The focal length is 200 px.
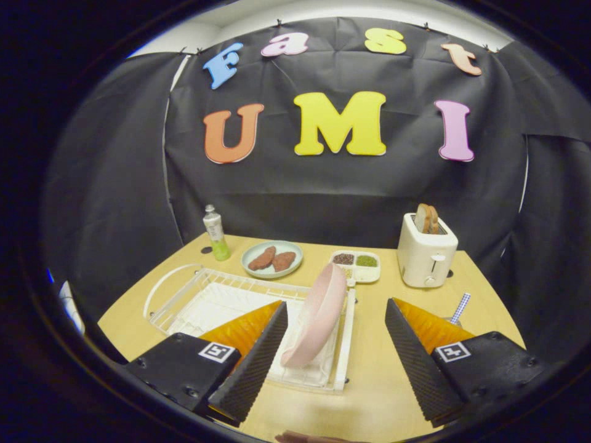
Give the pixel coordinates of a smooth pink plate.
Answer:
(317, 317)

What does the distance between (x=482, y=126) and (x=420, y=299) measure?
0.849 m

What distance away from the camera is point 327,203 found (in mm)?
769

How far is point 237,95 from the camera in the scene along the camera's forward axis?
2.266 ft

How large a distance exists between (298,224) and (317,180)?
0.726 ft

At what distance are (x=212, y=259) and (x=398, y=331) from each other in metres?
0.699

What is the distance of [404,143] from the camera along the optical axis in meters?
0.607

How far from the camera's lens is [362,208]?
737 mm

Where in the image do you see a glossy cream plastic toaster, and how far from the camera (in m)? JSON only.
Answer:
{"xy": [426, 255], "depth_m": 0.397}

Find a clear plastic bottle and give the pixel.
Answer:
(216, 234)

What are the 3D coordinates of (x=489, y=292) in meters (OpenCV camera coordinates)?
(0.542, 0.242, 0.323)

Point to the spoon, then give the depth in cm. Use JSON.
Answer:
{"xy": [459, 308], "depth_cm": 18.4}

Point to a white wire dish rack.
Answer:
(185, 292)

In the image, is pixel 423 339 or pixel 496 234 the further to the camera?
pixel 496 234

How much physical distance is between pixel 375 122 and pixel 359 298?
686mm

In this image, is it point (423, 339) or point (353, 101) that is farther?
point (353, 101)

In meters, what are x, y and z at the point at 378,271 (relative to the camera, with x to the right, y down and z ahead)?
(0.241, 0.170, 0.532)

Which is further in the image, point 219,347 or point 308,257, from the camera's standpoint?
point 308,257

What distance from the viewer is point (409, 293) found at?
1.417 ft

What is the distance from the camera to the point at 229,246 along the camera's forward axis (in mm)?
784

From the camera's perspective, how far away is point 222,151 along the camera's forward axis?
804mm

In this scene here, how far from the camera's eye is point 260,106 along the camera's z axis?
694 mm
